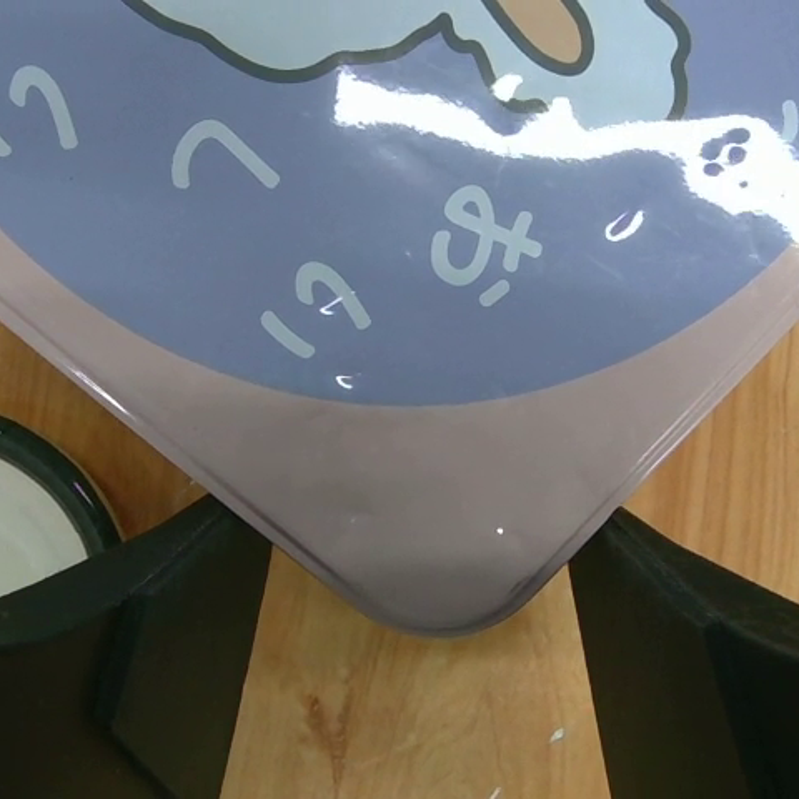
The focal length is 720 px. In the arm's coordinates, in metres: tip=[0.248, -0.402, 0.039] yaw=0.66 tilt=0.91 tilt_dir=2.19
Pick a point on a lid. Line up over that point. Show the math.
Lid: pixel (406, 242)
Spot straight below the gripper: (418, 496)
Gap right in the image ≈ -0.005 m
Gap up in the image ≈ 0.043 m
Image right, in the arm's axes = (cos(yaw), sin(yaw)) = (cos(0.66), sin(0.66)) = (0.790, 0.613)
Image up, in the arm's axes = (-sin(yaw), cos(yaw)) = (-0.613, 0.790)
Move = gap right × image right + gap up × image up = -0.005 × (0.790, 0.613) + 0.043 × (-0.613, 0.790) = (-0.030, 0.031) m
New position = tip + move = (0.248, -0.402) + (-0.030, 0.031) = (0.218, -0.371) m
Distance to move = √((-0.030)² + 0.031²) = 0.043 m
Lined up before the move (within 0.02 m)? 0.043 ≥ 0.02, so no
